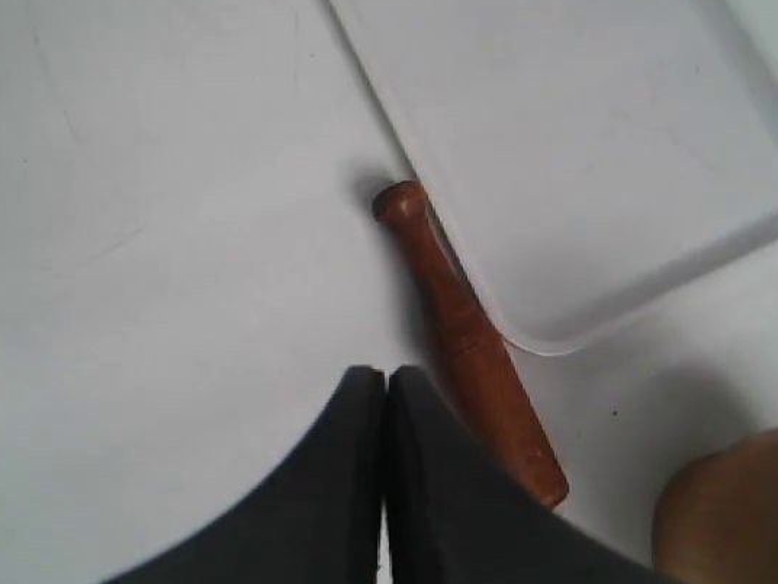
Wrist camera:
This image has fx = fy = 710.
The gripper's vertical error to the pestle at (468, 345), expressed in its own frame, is 2.6 inches down.
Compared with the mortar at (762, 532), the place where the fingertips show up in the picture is higher.
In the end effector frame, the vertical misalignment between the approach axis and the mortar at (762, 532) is 3.7 inches down.
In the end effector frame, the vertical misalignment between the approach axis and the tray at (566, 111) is 0.6 inches up.
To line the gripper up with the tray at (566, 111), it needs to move 3.8 inches right.
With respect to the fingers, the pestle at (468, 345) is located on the right.
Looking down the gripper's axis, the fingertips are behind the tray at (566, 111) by 10.3 inches.
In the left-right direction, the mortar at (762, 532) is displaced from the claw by 4.9 inches right.
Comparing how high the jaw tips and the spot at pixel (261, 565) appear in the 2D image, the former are higher.
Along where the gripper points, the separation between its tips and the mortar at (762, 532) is 3.4 inches.
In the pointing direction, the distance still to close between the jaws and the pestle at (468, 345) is 6.4 inches.
